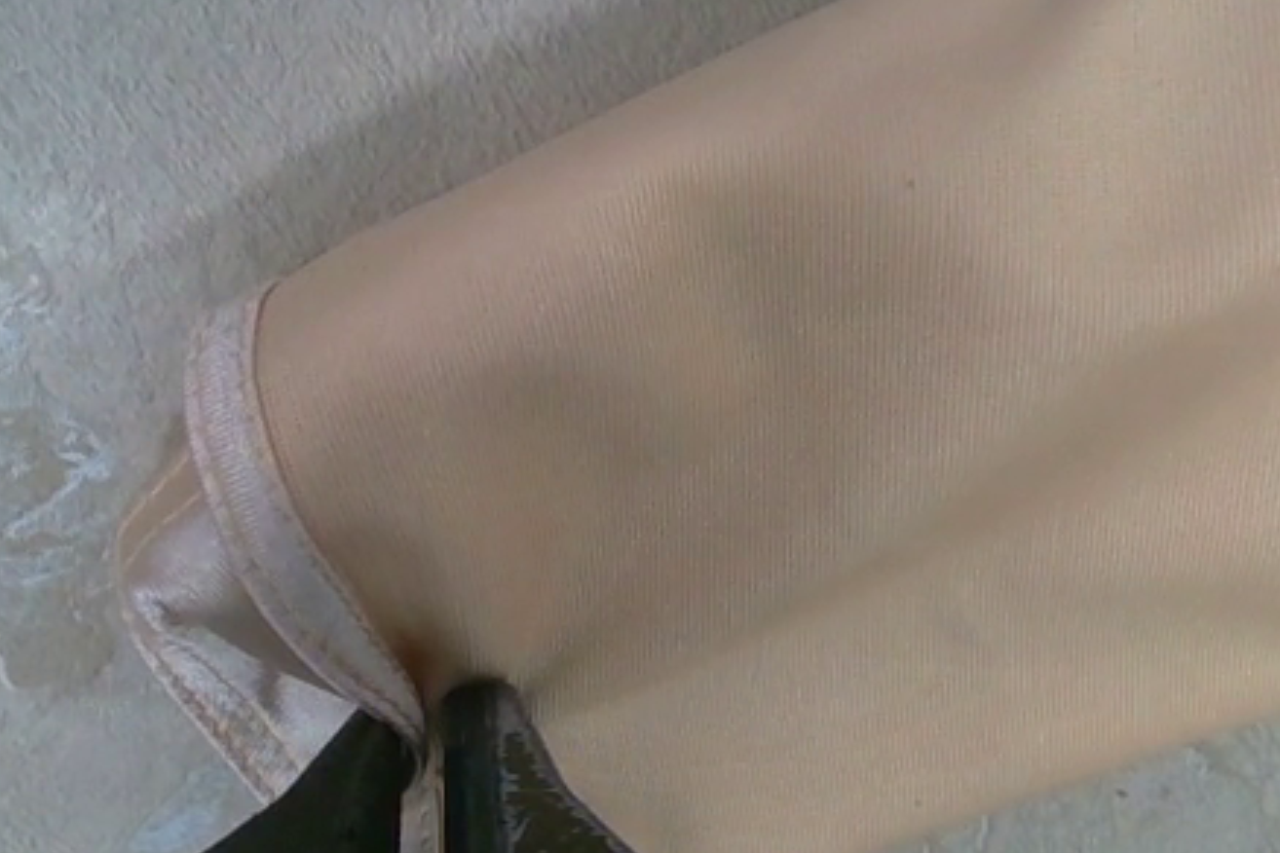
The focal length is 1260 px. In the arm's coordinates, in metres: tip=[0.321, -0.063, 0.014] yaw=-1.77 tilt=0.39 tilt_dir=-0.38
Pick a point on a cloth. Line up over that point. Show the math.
Cloth: at (1088, 349)
Going straight down, the gripper lands at: (442, 685)
Gap right in the picture ≈ 0.058 m
Gap up in the picture ≈ 0.051 m
Picture right, in the arm's axes = (cos(yaw), sin(yaw)) = (cos(-1.77), sin(-1.77)) = (-0.198, -0.980)
Picture up, in the arm's axes = (-sin(yaw), cos(yaw)) = (0.980, -0.198)
Move = gap right × picture right + gap up × picture up = 0.058 × (-0.198, -0.980) + 0.051 × (0.980, -0.198) = (0.038, -0.067) m
Target = tip + move = (0.321, -0.063) + (0.038, -0.067) = (0.359, -0.130) m
Distance to move = √(0.038² + (-0.067)²) = 0.077 m
Lined up already (within 0.02 m)? 0.077 ≥ 0.02, so no
